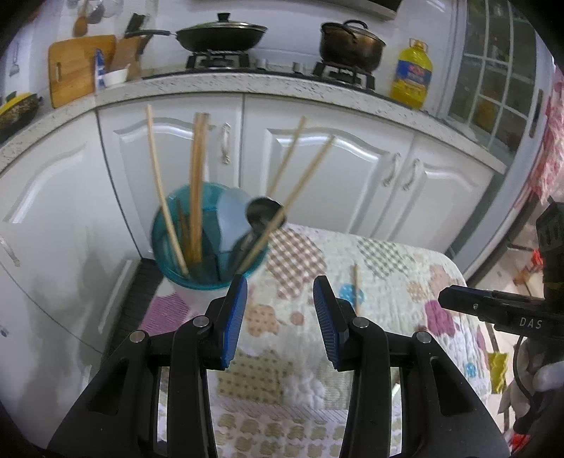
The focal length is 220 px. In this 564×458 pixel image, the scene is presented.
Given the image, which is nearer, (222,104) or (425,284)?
(425,284)

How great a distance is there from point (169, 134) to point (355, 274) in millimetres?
532

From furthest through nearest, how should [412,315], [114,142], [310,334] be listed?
[114,142]
[412,315]
[310,334]

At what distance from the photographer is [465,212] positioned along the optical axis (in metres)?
0.615

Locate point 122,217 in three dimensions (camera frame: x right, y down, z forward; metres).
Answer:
(-0.580, -0.049, 0.649)

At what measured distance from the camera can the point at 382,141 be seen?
1.560 feet

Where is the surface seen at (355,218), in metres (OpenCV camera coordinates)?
(0.238, -0.037, 0.652)

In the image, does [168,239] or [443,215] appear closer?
[168,239]

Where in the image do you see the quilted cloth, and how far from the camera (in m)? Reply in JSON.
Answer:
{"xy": [388, 268], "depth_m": 0.361}

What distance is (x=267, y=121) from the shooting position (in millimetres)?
458

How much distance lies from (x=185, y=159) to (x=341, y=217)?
482 millimetres

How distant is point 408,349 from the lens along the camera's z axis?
6.4 cm

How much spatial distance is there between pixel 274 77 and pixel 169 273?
0.412 meters

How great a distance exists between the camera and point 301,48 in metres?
0.711

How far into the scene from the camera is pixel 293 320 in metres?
0.273

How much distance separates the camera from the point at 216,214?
0.249 meters

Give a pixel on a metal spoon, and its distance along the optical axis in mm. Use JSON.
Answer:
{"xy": [264, 213], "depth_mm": 198}

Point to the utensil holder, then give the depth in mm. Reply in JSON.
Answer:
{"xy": [208, 240], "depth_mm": 249}

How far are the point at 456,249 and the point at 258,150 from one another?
91.7cm

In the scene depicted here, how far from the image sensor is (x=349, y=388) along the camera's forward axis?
0.204 m
